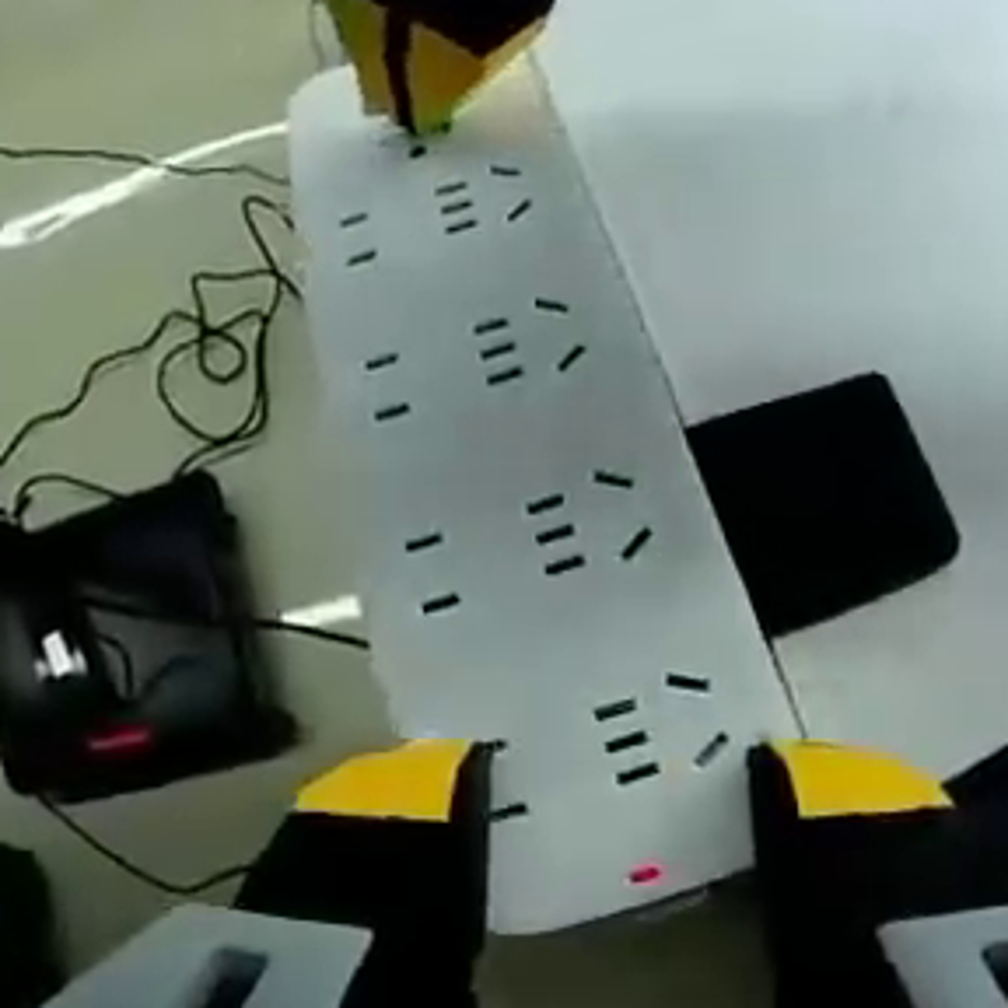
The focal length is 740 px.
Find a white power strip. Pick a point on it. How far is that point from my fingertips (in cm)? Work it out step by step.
Where the fingertips would meet: pixel (594, 689), depth ≈ 12.4 cm
White power strip: pixel (551, 593), depth ≈ 13.7 cm
Ahead = object depth - fingertip depth = 13.7 - 12.4 = 1.3 cm
Right of the fingertips ≈ -0.8 cm
Down from the fingertips ≈ -1.5 cm
Straight-line distance = √(ahead² + right² + down²) = √(1.3² + (-0.8)² + (-1.5)²) = 2.1 cm
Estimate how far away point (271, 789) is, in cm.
76.0
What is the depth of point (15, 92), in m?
1.21
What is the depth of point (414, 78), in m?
0.16
